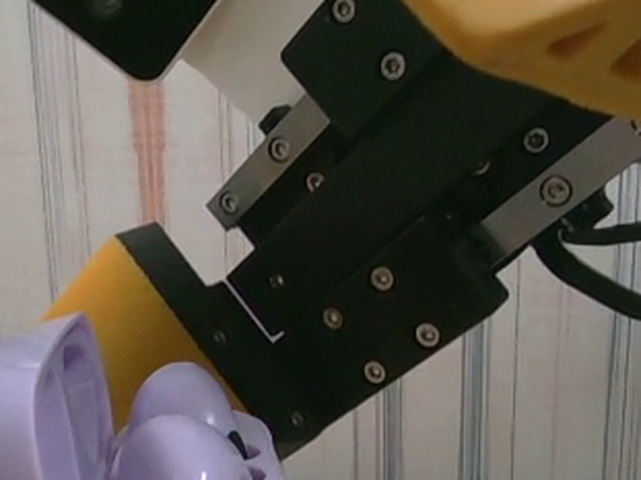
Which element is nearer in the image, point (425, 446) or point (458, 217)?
point (458, 217)

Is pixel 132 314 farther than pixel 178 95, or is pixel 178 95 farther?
pixel 178 95

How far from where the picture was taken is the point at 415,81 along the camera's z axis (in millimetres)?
163

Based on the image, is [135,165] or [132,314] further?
[135,165]

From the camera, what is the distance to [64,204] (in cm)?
79.2

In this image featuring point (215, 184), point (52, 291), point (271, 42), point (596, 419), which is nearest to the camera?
point (271, 42)

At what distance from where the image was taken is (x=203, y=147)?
75.5 cm

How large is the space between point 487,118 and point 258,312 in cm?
6.8

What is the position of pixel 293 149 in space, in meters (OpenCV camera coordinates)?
(-0.007, -0.020, 0.187)

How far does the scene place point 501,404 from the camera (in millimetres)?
725

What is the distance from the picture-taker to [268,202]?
0.194 meters

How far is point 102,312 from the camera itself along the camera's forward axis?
6.32 inches

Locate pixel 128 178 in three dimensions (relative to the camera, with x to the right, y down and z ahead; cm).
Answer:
(-18.7, -6.1, 77.5)

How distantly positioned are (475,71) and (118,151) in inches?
25.86

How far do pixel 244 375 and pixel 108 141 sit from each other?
638mm

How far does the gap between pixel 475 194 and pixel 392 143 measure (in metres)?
0.021

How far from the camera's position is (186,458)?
7.4 cm

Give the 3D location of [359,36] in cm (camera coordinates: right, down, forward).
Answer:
(0.7, -4.0, 16.4)

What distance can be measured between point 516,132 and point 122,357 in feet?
0.294

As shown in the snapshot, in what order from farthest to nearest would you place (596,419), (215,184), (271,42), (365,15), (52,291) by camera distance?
(52,291) → (215,184) → (596,419) → (271,42) → (365,15)

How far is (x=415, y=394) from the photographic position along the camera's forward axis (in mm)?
739

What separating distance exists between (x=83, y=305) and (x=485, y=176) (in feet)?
0.282

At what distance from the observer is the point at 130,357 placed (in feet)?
0.524
